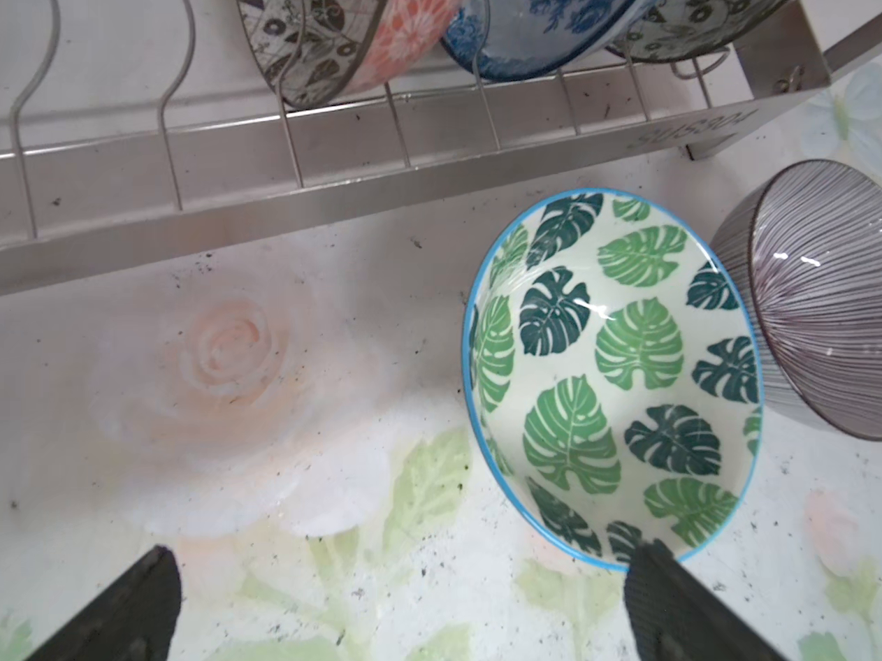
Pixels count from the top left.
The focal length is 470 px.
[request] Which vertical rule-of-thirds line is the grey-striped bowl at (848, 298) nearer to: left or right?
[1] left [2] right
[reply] [2]
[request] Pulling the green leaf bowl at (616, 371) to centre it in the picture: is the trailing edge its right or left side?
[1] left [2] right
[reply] [2]
